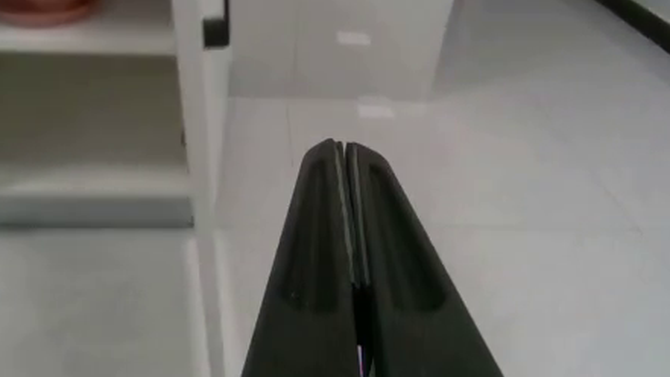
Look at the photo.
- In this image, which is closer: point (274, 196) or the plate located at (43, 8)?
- the plate located at (43, 8)
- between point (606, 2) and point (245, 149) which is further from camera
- point (606, 2)
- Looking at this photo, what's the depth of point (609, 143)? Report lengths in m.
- 1.47 m
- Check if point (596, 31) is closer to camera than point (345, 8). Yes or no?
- no
